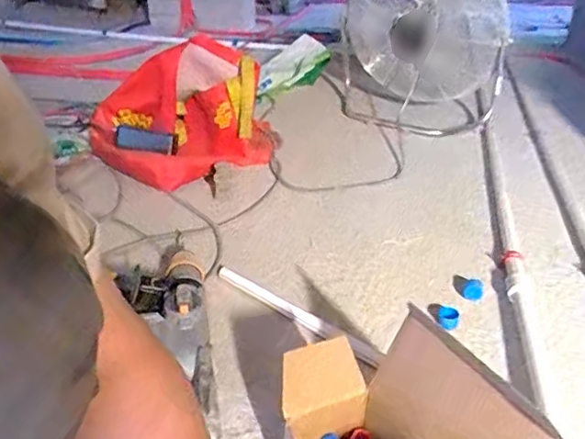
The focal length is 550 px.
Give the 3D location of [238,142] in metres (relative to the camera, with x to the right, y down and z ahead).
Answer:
(-0.120, -0.170, 1.213)

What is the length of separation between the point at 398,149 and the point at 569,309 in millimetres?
648

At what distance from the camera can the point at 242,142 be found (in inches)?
47.80

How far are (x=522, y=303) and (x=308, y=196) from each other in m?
0.449

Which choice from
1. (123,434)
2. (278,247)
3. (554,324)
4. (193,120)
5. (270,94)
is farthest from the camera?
(270,94)

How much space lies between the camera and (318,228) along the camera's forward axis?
3.159ft

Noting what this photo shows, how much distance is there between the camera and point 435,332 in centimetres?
49.5

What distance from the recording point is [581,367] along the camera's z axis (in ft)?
2.337

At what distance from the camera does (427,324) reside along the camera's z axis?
0.504 meters

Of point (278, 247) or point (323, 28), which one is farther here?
point (323, 28)

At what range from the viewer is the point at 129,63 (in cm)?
242.0

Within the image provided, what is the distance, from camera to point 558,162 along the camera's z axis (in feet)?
4.949

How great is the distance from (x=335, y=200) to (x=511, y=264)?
34.0cm

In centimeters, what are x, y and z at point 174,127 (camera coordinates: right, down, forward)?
(-26.2, -20.4, 120.8)

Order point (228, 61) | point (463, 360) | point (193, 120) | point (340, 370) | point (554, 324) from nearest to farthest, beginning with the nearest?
point (463, 360), point (340, 370), point (554, 324), point (228, 61), point (193, 120)

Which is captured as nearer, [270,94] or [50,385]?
[50,385]

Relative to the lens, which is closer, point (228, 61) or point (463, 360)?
point (463, 360)

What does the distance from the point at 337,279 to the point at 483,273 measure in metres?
0.256

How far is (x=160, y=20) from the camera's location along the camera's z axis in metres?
2.614

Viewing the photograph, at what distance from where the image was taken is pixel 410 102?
1565 millimetres

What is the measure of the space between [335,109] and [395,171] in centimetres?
42.5

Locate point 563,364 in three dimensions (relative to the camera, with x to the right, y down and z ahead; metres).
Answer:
(0.360, 0.192, 0.726)

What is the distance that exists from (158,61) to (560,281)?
0.879 metres
